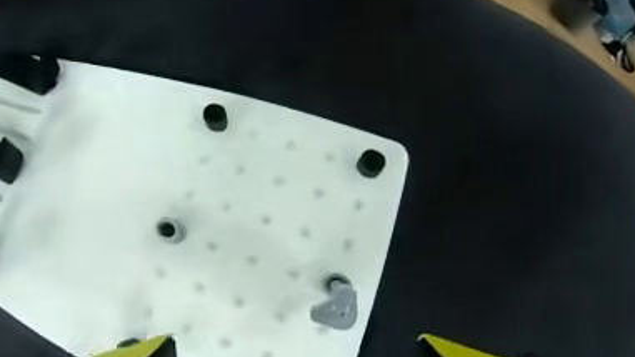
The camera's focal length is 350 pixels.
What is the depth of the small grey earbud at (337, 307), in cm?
13.4
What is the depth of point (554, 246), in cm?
18.3
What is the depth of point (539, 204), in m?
0.187
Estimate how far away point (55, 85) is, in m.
0.172
